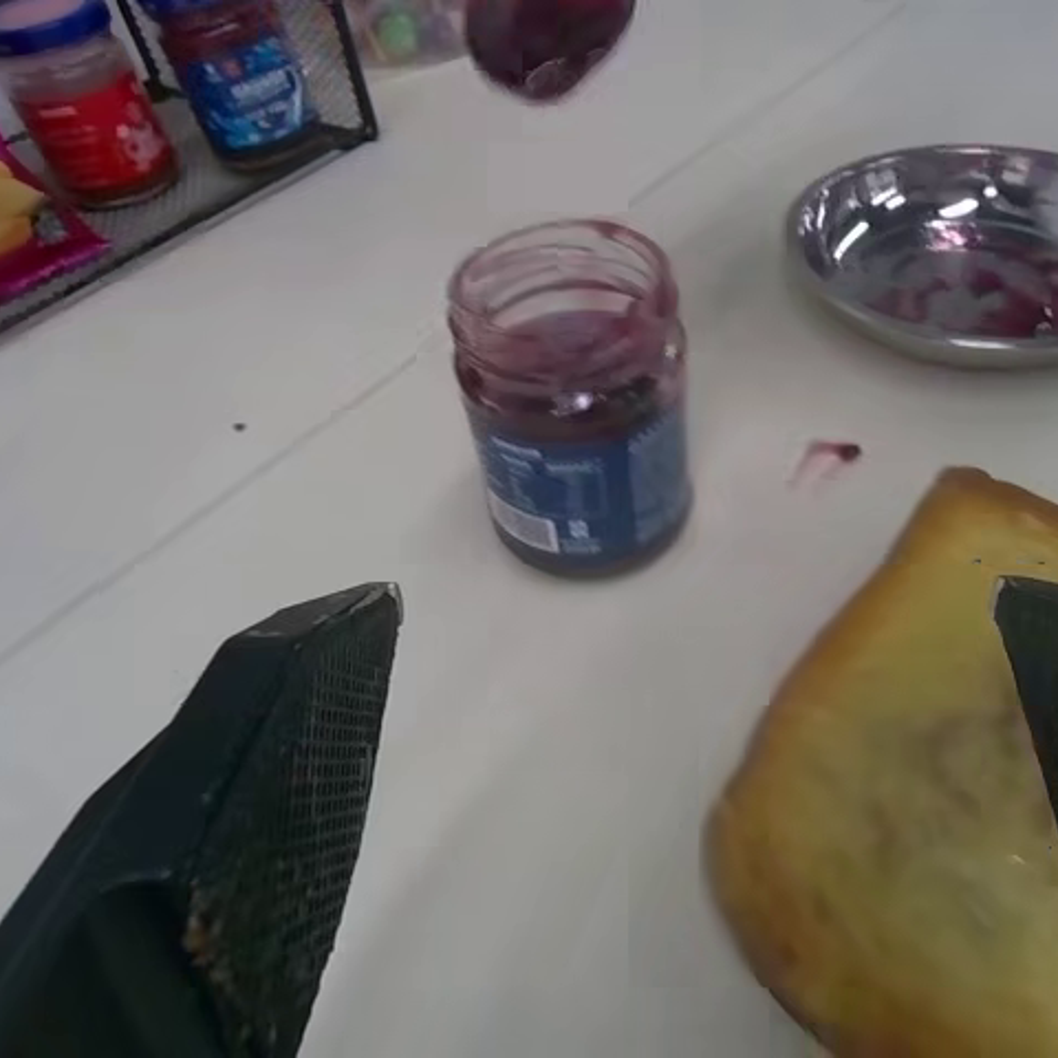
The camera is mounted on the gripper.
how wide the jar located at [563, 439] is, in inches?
about 2.1 in
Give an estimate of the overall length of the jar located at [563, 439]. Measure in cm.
about 9.0 cm
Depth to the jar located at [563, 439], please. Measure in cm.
about 20.4 cm
